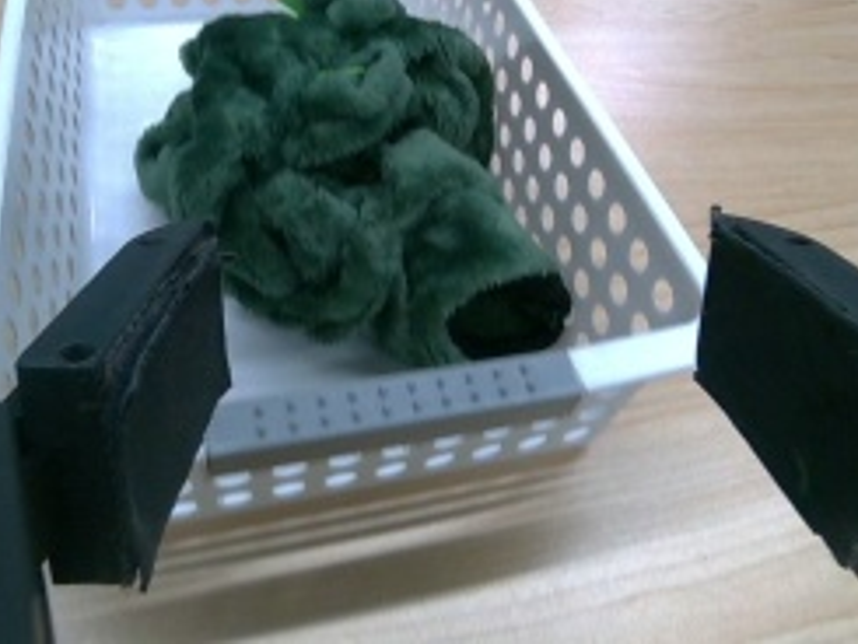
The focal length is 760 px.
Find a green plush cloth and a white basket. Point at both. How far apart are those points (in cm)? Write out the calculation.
Green plush cloth: at (320, 145), depth ≈ 20.4 cm
White basket: at (337, 425), depth ≈ 15.1 cm
Offset in the image plane ≈ 6.2 cm
Depth offset = 20.4 - 15.1 = 5.3 cm
Total distance = √(offset in the image plane² + depth offset²) = √(6.2² + 5.3²) = 8.2 cm
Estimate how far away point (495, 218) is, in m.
0.22
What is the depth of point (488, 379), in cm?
16.1
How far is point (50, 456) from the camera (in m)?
0.07
